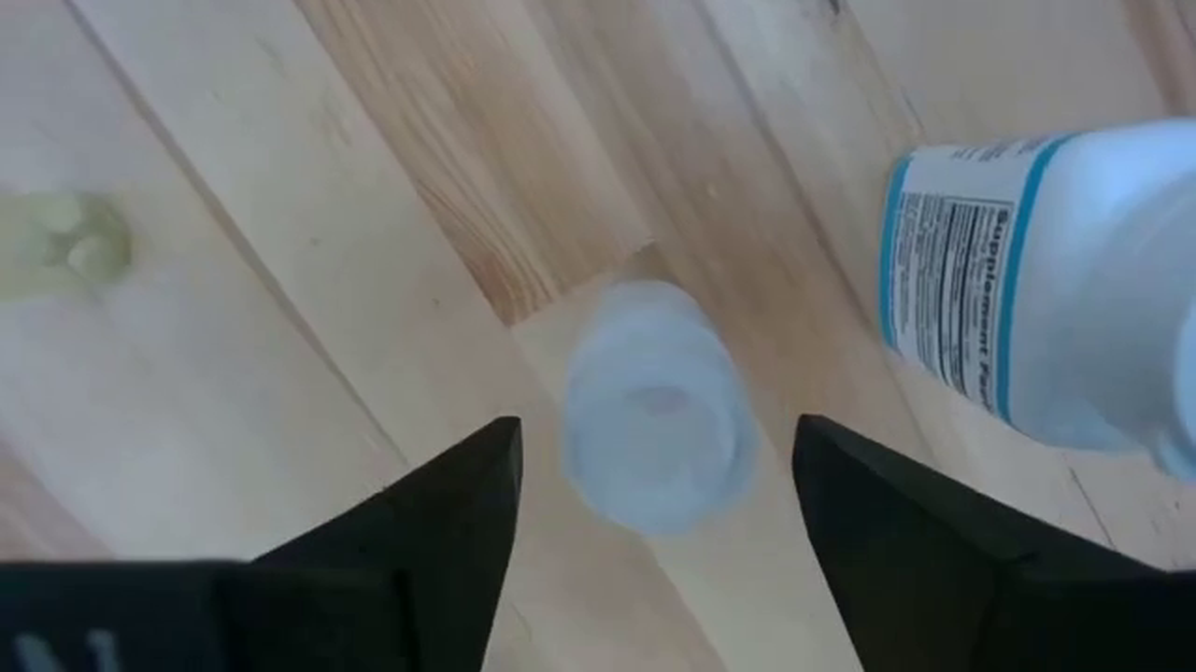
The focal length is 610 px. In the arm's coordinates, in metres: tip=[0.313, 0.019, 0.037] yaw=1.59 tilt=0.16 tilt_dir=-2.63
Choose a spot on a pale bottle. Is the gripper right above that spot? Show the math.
Pale bottle: at (656, 407)
Spot straight below the gripper: (665, 444)
Error right in the image ≈ -0.002 m
Error up in the image ≈ 0.008 m
Image right, in the arm's axes = (cos(yaw), sin(yaw)) = (cos(1.59), sin(1.59)) = (-0.019, 1.000)
Image up, in the arm's axes = (-sin(yaw), cos(yaw)) = (-1.000, -0.019)
Move = error right × image right + error up × image up = -0.002 × (-0.019, 1.000) + 0.008 × (-1.000, -0.019) = (-0.008, -0.002) m
Target = tip + move = (0.313, 0.019) + (-0.008, -0.002) = (0.305, 0.017) m
Length of the move = √((-0.008)² + (-0.002)²) = 0.008 m
Lined up (within 0.02 m)? 0.008 < 0.02, so yes
